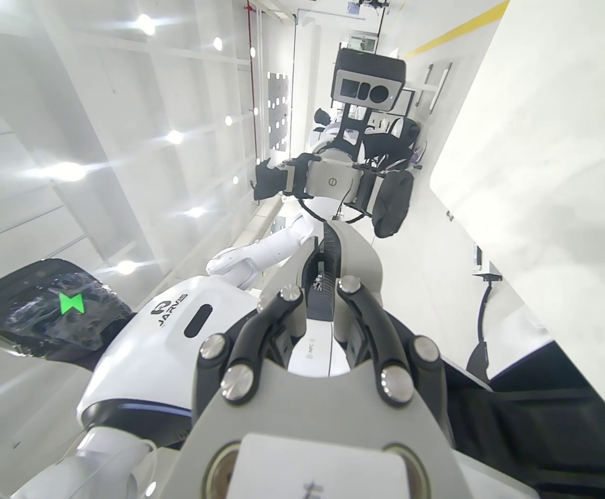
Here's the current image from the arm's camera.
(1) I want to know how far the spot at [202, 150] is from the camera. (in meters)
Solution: 5.30
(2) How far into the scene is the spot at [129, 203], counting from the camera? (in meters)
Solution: 4.05
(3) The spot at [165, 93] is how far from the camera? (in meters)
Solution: 4.29
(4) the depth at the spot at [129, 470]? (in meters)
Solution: 0.34
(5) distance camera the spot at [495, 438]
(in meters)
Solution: 0.51
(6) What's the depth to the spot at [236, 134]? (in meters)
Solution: 6.35
